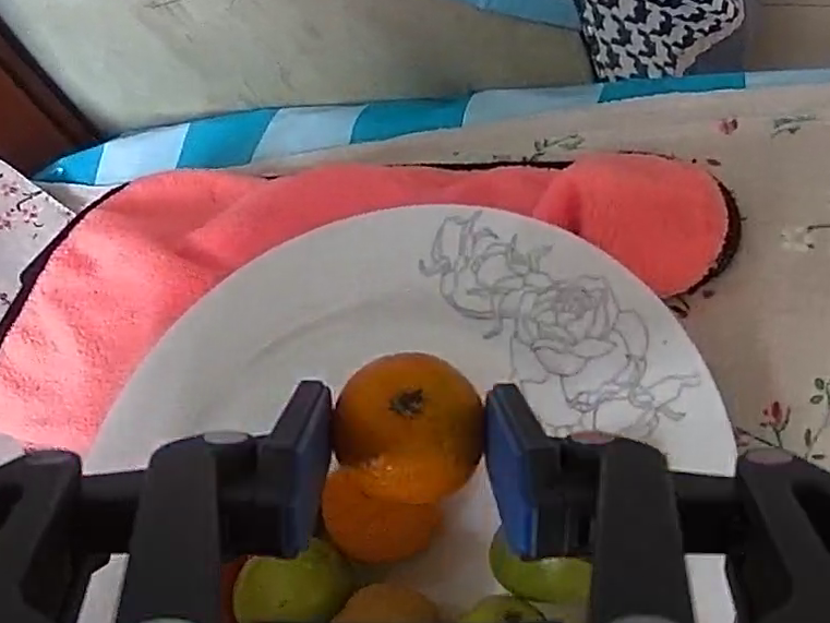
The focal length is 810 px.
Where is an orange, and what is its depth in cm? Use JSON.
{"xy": [411, 424], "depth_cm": 13.0}
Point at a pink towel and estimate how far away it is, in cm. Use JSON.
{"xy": [144, 252], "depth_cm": 30.0}
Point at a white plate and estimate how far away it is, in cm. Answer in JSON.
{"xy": [508, 297], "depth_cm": 22.6}
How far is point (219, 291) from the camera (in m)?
0.269
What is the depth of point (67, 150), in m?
0.473
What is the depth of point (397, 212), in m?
0.255
